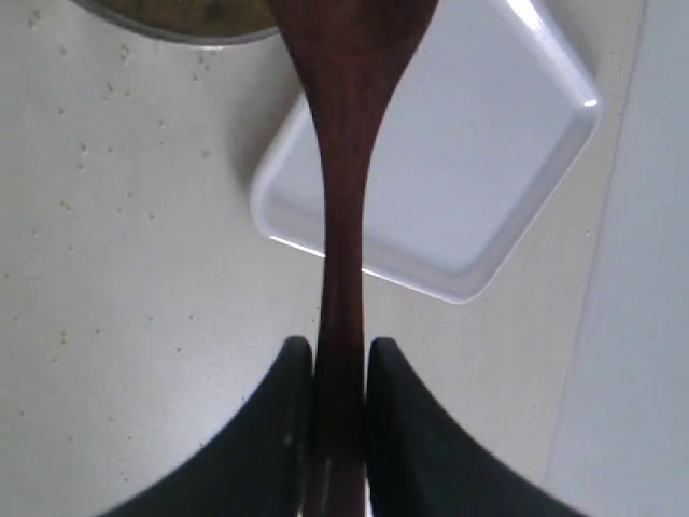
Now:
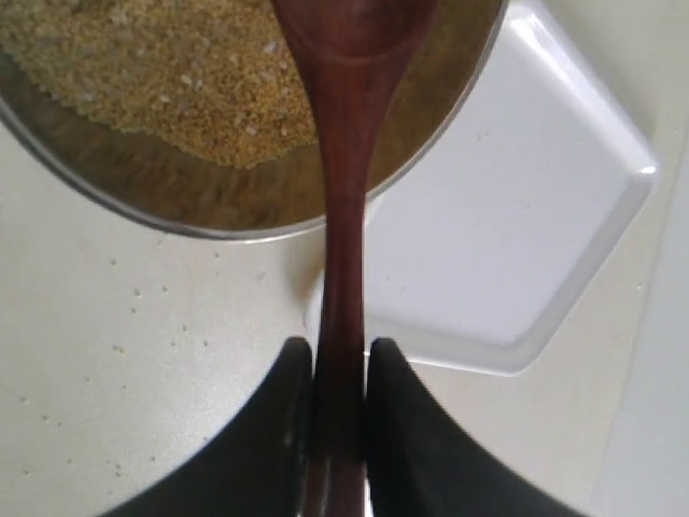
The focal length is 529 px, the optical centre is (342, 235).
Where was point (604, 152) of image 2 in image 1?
[547, 81]
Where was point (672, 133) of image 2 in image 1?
[616, 73]
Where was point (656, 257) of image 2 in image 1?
[604, 205]
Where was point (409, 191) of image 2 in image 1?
hidden
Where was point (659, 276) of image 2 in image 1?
[608, 224]
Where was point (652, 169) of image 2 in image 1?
[596, 103]
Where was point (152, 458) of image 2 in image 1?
[101, 329]
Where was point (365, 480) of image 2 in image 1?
moved
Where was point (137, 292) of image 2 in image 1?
[84, 147]
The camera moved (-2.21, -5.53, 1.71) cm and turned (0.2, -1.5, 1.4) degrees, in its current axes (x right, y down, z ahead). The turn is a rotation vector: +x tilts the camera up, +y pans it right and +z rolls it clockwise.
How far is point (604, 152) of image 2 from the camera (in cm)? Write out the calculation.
Match in image 1: (547, 81)
Lens distortion: small
Without the rotation = (547, 81) rotated by (-0.2, 1.5, -1.4) degrees = (559, 76)
Shift in y = 76 - 152 = -76 px
Pixels from centre = 76 - 235 = -159 px
Depth = (focal length · move down - pixels from centre · move ahead) / shift = (529 · (-5.53) - (-159) · 1.71) / (-76) = (-2925.37 - (-271.89)) / (-76) = -2653.48 / (-76) = 34.9 cm
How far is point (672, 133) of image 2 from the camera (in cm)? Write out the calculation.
Match in image 1: (616, 73)
Lens distortion: small
Without the rotation = (616, 73) rotated by (-0.2, 1.5, -1.4) degrees = (629, 66)
Shift in y = 66 - 133 = -67 px
Pixels from centre = 66 - 235 = -169 px
Depth = (focal length · move down - pixels from centre · move ahead) / shift = (529 · (-5.53) - (-169) · 1.71) / (-67) = (-2925.37 - (-288.99)) / (-67) = -2636.38 / (-67) = 39.3 cm
